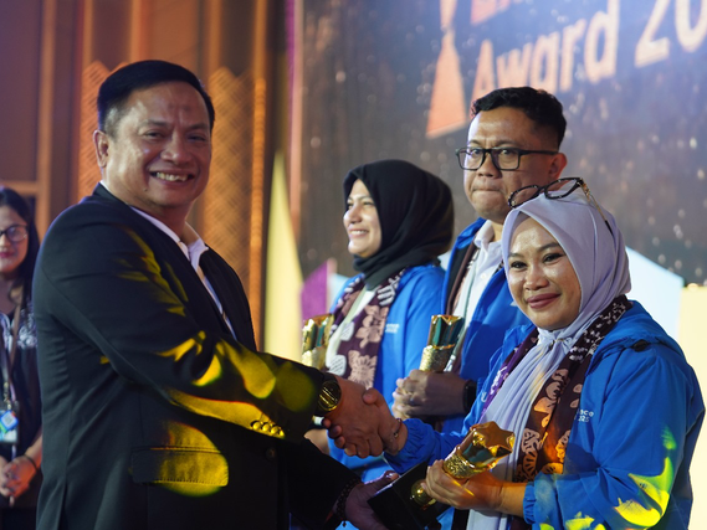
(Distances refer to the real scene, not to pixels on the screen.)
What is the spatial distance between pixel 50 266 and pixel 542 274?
3.07ft

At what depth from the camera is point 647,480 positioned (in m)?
1.44

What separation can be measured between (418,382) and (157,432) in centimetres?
79

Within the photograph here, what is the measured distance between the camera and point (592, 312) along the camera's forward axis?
1.65m

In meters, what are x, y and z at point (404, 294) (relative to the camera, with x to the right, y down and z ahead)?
(0.16, 0.09, 2.64)

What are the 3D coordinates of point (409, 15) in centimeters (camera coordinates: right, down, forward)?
(28, -124, 429)

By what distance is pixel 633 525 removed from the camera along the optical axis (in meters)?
1.45

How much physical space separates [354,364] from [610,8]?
1.48 meters

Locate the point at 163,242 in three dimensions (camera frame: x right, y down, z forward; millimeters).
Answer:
(-382, -45, 1734)

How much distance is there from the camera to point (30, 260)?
10.0ft

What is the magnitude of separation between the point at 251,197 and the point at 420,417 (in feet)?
11.5

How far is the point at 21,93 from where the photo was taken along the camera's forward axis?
17.3 ft

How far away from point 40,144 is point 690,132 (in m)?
3.95

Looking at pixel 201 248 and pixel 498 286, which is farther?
pixel 498 286

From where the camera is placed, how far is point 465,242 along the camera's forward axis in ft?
8.36

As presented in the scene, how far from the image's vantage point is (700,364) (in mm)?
2531

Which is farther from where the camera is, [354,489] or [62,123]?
[62,123]

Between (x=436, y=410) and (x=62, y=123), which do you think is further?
(x=62, y=123)

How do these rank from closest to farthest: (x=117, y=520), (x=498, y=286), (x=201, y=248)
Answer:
(x=117, y=520)
(x=201, y=248)
(x=498, y=286)

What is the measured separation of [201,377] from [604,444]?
0.72m

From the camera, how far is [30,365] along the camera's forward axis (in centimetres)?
289

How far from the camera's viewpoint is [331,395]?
1.78 metres

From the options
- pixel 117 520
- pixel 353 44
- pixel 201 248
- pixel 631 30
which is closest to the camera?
pixel 117 520
